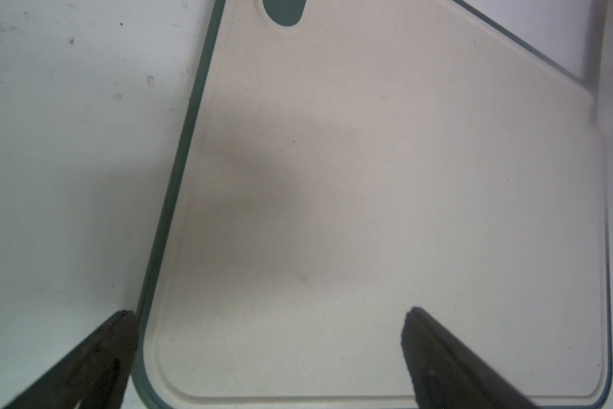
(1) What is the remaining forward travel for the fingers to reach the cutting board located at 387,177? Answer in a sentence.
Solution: For the fingertips to be even with the cutting board located at 387,177, the arm must advance 9.8 centimeters.
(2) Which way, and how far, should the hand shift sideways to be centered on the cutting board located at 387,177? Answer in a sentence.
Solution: The horizontal offset in the image from the tool tip to the cutting board located at 387,177 is 7.6 centimeters right.
